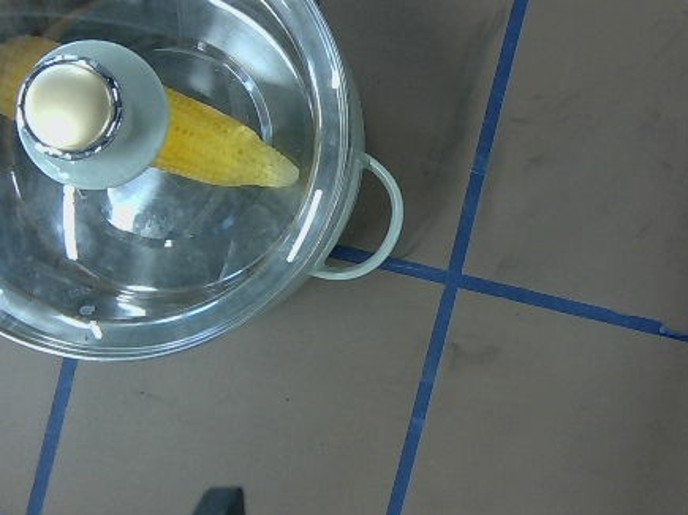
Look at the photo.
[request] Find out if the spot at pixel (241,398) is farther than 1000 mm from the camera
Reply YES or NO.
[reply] NO
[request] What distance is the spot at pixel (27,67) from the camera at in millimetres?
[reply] ~424 mm
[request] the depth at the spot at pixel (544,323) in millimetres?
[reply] ~510 mm
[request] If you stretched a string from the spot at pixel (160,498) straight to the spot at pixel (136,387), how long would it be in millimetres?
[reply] ~80 mm
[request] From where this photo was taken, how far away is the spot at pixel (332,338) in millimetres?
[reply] ~520 mm
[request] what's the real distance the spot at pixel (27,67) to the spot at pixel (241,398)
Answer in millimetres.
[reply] ~253 mm
